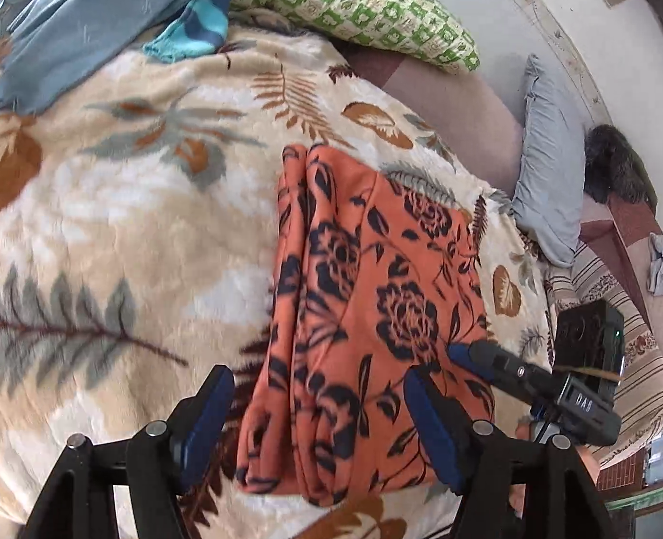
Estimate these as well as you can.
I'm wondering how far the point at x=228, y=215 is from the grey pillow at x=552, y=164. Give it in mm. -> Around 772 millimeters, point to point.
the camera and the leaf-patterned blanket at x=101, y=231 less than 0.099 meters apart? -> No
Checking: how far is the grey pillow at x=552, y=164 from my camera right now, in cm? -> The camera is 56.0 centimeters from the grey pillow at x=552, y=164.
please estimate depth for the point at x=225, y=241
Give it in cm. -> Around 18.2 centimeters.
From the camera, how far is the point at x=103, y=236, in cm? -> Looks like 13.0 centimeters.
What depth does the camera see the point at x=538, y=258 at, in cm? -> Around 73.7 centimeters.
